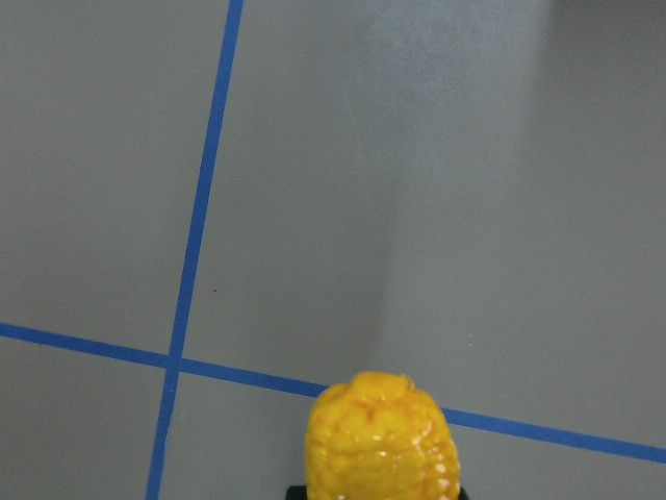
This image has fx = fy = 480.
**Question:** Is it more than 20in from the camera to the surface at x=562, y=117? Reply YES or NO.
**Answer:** NO.

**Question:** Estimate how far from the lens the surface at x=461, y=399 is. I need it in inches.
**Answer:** 13.2in.

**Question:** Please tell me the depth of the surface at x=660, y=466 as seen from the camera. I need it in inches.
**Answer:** 12.8in.

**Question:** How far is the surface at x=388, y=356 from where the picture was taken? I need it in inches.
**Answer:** 13.3in.

